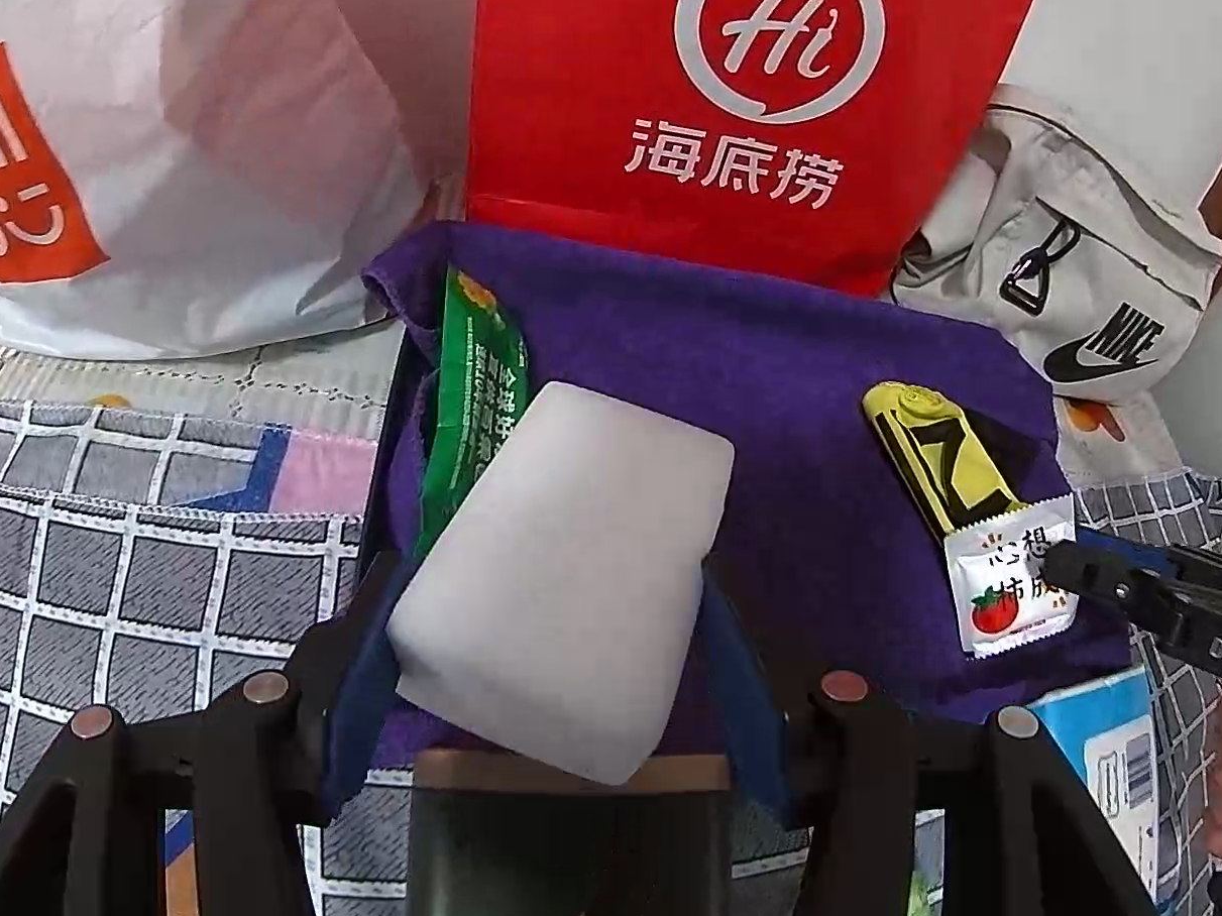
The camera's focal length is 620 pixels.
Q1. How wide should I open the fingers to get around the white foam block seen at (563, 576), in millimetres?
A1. 50 mm

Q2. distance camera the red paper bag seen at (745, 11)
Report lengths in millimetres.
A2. 186 mm

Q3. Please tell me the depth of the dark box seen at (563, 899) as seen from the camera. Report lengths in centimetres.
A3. 10.8 cm

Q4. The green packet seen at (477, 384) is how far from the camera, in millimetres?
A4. 223 mm

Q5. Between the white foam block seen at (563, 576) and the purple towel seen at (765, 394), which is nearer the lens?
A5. the white foam block

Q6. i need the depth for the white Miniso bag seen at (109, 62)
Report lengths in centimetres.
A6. 11.0 cm

